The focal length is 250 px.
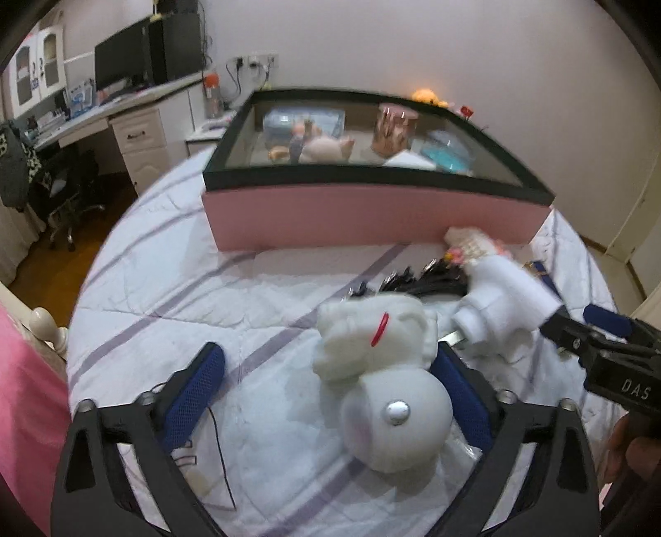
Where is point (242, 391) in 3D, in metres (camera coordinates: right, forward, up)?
(-0.037, 0.102, -0.054)

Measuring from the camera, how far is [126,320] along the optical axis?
11.5 cm

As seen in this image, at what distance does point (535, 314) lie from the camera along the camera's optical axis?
0.288 feet

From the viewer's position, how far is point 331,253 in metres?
0.161

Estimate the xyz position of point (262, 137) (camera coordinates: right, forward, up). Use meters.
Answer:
(-0.074, 0.271, 0.162)

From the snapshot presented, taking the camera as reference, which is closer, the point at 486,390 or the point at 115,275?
the point at 486,390

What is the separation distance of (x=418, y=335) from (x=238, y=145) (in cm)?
20.0

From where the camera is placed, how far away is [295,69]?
99.2 cm

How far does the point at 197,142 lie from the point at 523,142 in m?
1.849

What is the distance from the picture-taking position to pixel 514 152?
114.6 cm

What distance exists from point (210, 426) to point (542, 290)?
17.1cm

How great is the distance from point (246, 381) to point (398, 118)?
26.4 centimetres

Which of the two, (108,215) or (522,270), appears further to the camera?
(108,215)

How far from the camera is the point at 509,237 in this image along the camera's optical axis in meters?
0.181

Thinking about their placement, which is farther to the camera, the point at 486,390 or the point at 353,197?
the point at 353,197

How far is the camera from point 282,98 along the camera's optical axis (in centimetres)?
27.0

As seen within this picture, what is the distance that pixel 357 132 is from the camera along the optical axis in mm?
296

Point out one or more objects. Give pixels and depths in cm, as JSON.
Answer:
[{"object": "white pipe-like fitting", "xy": [499, 306], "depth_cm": 10.2}, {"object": "white plush-like toy", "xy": [384, 372], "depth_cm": 8.2}]
